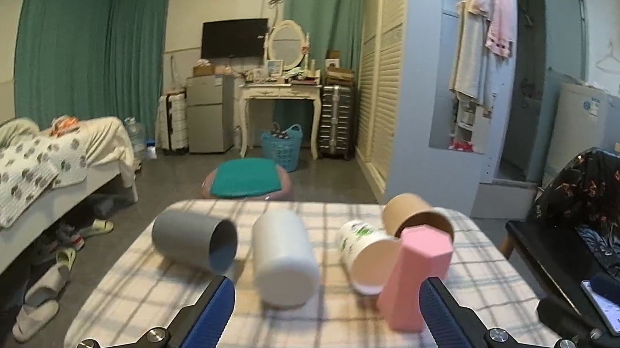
Operator: For a vector drawn from the white tumbler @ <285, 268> to the brown paper cup @ <406, 210> in image coordinates, does its horizontal component point left or right?
[a] right
[b] left
Robot: a
Operator: Is the brown paper cup @ <406, 210>'s pixel x-coordinate greater than half the image width?
[a] no
[b] yes
Robot: b
